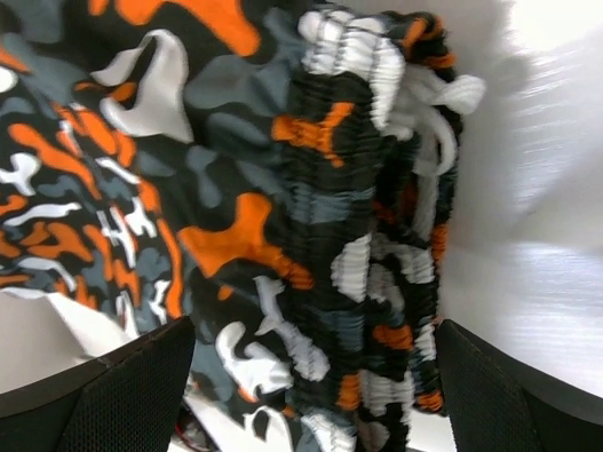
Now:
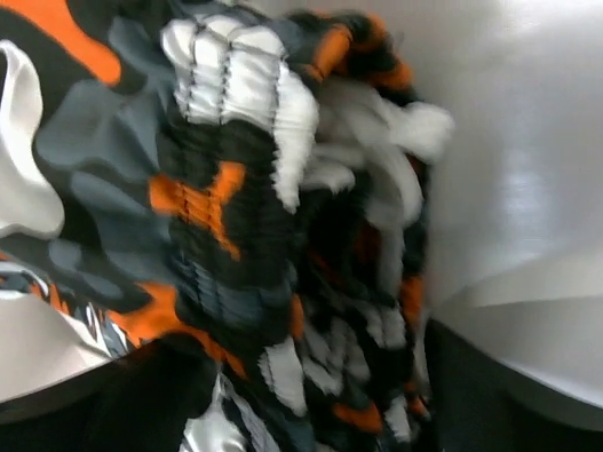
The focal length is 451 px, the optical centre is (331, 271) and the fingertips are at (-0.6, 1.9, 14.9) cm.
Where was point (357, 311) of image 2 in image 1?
[394, 256]
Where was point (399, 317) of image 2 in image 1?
[429, 257]
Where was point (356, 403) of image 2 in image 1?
[395, 321]
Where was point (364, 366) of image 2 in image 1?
[399, 300]
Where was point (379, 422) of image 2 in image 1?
[411, 346]
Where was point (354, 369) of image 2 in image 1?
[391, 301]
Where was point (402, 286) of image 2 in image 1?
[433, 231]
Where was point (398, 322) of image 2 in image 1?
[428, 261]
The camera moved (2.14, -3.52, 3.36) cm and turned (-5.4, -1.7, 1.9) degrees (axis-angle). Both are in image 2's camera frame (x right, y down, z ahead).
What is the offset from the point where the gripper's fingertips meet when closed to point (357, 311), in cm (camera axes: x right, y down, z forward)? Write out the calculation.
Match in image 1: (394, 256)
Lens distortion: small
Corrected for the turn = (394, 256) rotated by (5.4, 1.7, -1.9) degrees = (407, 211)
Parallax in y = 211 - 311 = -100 px
Pixels from centre = 211 - 271 = -60 px
Depth = (focal length * move down - pixels from centre * move ahead) / parallax = (451 * (-3.52) - (-60) * 3.36) / (-100) = (-1587.52 - (-201.6)) / (-100) = -1385.92 / (-100) = 13.9 cm
Right of the camera = (x - centre x) * depth / focal length = (357 - 331) * 13.9 / 451 = 0.8 cm
Down from the camera = (y - centre y) * depth / focal length = (311 - 271) * 13.9 / 451 = 1.2 cm
Offset = (right, down, depth) - fingertips = (0.8, 1.2, 13.9) - (-0.6, 1.9, 14.9) = (1.4, -0.7, -1.0) cm
Between the fingers? maybe
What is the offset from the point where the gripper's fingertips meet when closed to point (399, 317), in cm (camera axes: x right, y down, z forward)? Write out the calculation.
Match in image 1: (429, 257)
Lens distortion: small
Corrected for the turn = (429, 257) rotated by (5.4, 1.7, -1.9) degrees = (443, 210)
Parallax in y = 210 - 317 = -107 px
Pixels from centre = 210 - 271 = -61 px
Depth = (focal length * move down - pixels from centre * move ahead) / parallax = (451 * (-3.52) - (-61) * 3.36) / (-107) = (-1587.52 - (-204.96)) / (-107) = -1382.56 / (-107) = 12.9 cm
Right of the camera = (x - centre x) * depth / focal length = (399 - 331) * 12.9 / 451 = 1.9 cm
Down from the camera = (y - centre y) * depth / focal length = (317 - 271) * 12.9 / 451 = 1.3 cm
Offset = (right, down, depth) - fingertips = (1.9, 1.3, 12.9) - (-0.6, 1.9, 14.9) = (2.5, -0.6, -2.0) cm
Between the fingers? no
